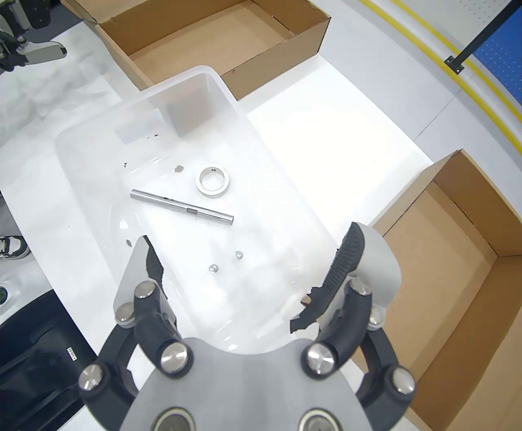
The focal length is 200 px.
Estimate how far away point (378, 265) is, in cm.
8.0
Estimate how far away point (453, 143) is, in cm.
108.6
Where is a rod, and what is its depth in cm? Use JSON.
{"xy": [182, 205], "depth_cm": 28.3}
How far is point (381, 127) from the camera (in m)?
0.352
